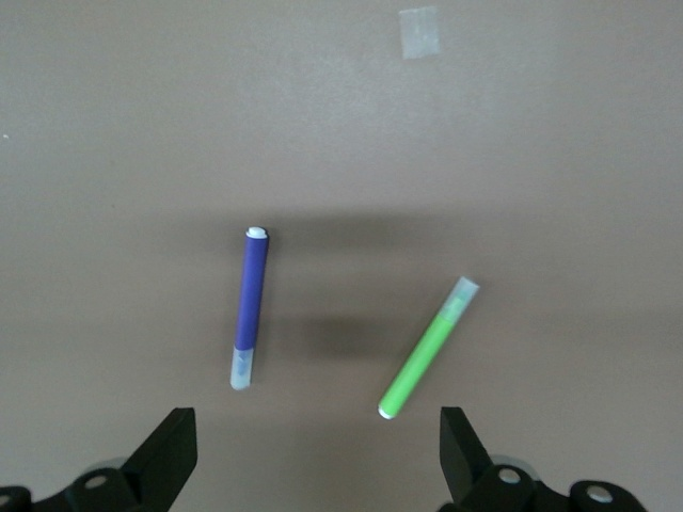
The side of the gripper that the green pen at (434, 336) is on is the right.
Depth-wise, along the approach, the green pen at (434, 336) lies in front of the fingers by 15.5 cm.
